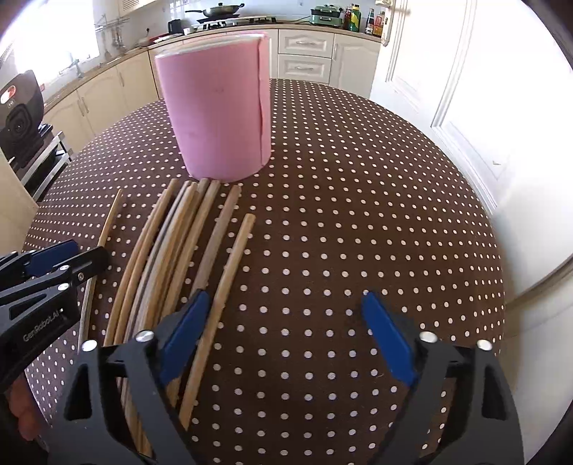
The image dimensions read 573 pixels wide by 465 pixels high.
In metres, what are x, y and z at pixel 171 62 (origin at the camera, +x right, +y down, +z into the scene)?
(-0.068, -0.101, 0.087)

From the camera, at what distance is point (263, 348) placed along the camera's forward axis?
10.5 centimetres

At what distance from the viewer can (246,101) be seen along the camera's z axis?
122 millimetres

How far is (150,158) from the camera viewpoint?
19.2cm

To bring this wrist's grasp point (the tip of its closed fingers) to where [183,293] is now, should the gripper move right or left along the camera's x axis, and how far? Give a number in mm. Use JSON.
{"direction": "left", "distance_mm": 62}

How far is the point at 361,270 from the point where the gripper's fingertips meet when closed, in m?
0.048

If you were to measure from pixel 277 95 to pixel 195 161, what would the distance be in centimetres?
19.7

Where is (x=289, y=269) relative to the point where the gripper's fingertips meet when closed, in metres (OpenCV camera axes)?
(0.001, -0.016, 0.002)

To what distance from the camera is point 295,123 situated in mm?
227

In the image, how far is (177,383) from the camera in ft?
0.276

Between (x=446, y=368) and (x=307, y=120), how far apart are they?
10.11 inches

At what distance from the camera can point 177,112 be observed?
0.396ft

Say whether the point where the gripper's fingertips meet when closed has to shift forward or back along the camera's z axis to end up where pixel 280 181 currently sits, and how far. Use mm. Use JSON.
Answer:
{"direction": "forward", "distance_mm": 43}

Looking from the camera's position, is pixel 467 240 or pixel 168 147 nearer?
pixel 467 240

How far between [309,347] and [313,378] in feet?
0.058

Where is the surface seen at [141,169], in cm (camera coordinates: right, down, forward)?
(-14.6, -6.5, 18.2)

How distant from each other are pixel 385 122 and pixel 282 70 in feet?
5.183

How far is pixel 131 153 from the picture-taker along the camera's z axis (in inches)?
7.85

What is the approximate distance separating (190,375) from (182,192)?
0.123 m

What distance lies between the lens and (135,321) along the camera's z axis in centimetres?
9.8

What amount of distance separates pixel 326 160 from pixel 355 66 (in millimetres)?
1624

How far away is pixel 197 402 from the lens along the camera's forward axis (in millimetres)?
84

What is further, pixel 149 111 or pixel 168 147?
pixel 149 111

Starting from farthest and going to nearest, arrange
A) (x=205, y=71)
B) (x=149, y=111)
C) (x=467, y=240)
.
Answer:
(x=149, y=111) > (x=467, y=240) > (x=205, y=71)

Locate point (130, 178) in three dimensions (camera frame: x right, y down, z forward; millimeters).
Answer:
(-155, -56, 177)

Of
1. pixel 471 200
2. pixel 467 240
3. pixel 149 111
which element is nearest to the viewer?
pixel 467 240

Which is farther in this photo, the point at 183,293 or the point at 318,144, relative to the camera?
the point at 318,144
